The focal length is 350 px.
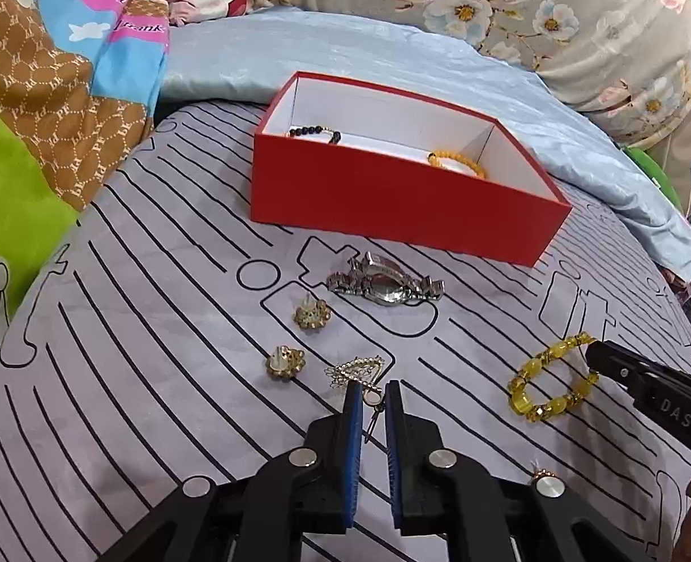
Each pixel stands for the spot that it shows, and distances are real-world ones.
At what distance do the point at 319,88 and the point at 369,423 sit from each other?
0.319 metres

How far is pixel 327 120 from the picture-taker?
349 millimetres

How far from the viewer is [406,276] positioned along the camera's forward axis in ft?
0.709

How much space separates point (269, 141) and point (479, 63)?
0.943 m

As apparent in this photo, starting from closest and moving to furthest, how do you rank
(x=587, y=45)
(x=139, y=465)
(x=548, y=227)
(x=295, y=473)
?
(x=295, y=473) < (x=139, y=465) < (x=548, y=227) < (x=587, y=45)

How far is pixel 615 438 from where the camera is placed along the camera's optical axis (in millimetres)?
164

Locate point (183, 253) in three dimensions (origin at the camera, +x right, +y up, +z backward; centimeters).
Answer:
(-10.0, 1.8, -19.7)

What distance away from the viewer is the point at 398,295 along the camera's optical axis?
20.9cm

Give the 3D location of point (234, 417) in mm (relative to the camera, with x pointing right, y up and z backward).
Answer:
(-51, -60, -142)

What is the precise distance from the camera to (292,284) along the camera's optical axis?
7.92 inches

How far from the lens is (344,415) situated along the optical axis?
0.097 metres

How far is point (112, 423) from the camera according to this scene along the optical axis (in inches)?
4.84

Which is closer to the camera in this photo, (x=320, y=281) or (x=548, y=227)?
(x=320, y=281)

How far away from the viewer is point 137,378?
5.53 inches

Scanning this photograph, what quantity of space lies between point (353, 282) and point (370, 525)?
133 mm

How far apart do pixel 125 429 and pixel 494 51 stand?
133.9cm

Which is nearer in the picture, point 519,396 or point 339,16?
point 519,396

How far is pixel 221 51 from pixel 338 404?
0.515 meters

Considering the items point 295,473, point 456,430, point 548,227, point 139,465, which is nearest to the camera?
point 295,473

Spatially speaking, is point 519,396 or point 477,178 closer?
point 519,396

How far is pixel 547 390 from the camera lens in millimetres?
184

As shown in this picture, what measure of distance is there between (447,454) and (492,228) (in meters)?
0.194

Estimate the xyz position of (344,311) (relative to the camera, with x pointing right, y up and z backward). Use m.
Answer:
(-0.001, -0.017, -0.196)
